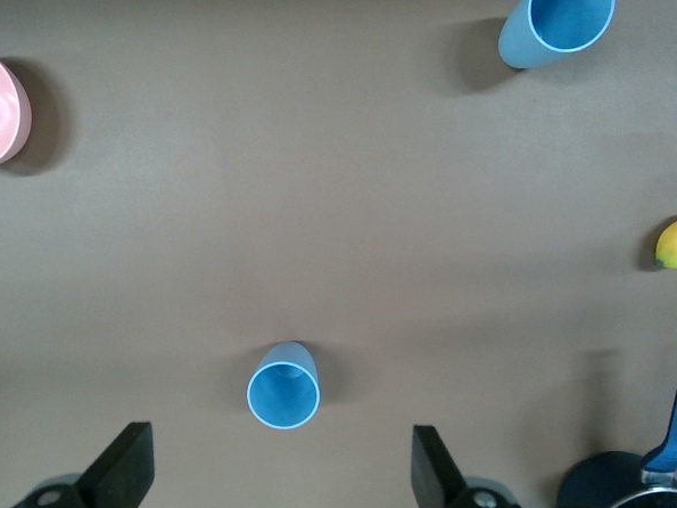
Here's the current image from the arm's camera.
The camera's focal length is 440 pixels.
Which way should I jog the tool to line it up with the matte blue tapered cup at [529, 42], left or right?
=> Right.
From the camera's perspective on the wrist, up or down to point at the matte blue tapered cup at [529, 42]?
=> Up.
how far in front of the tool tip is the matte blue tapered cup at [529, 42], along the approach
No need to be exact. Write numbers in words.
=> Twenty-nine centimetres.
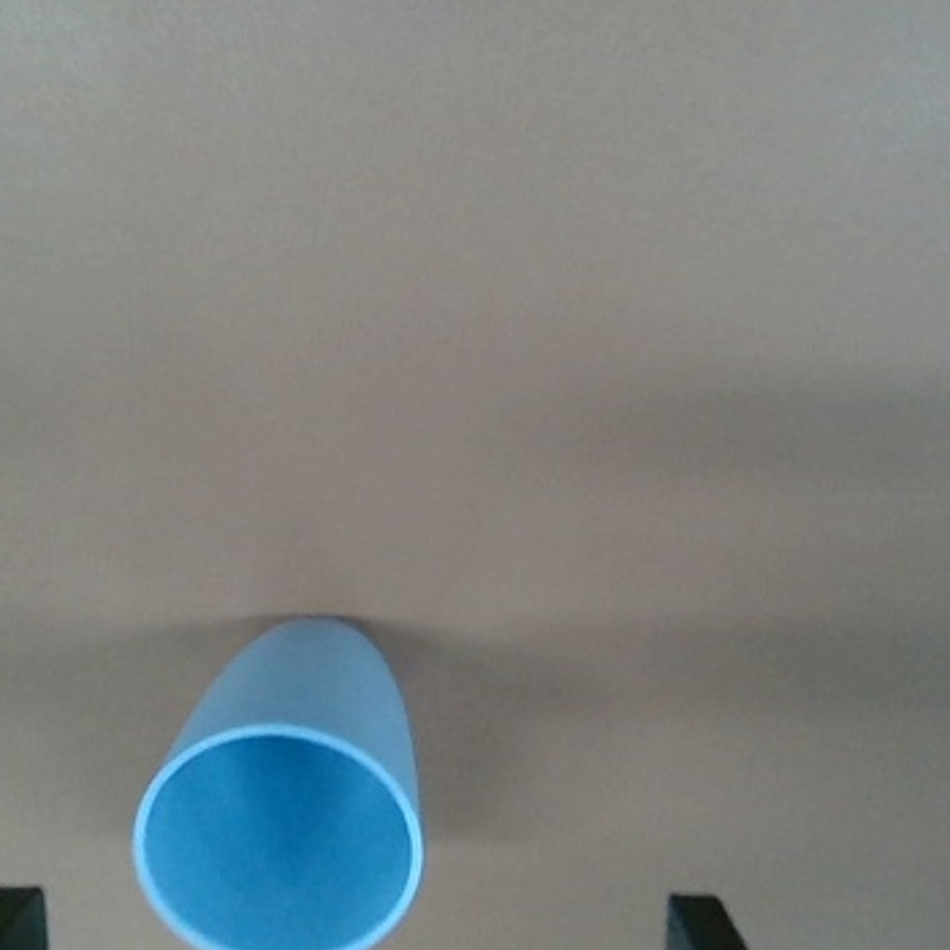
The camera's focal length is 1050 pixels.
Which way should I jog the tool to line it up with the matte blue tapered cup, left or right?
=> Left.
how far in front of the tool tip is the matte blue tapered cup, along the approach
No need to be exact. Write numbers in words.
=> Seventeen centimetres.
